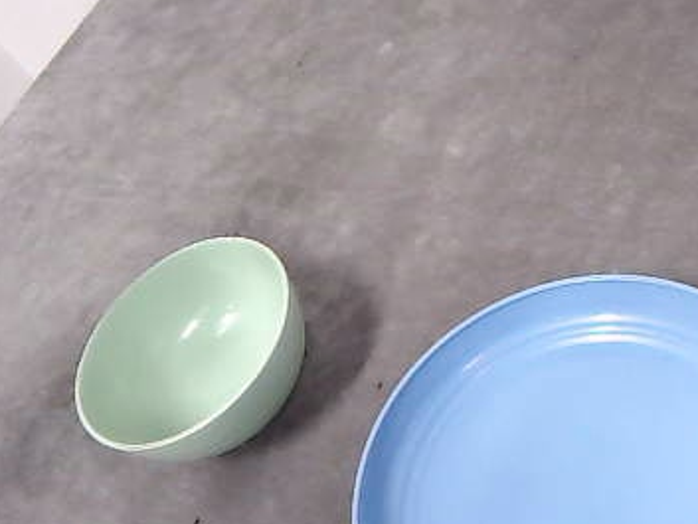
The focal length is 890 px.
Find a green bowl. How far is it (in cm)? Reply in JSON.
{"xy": [190, 362], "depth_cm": 54.6}
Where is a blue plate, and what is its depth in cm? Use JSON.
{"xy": [578, 465], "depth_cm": 39.0}
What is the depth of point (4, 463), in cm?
57.1
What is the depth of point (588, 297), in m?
0.416
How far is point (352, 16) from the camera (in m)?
0.679
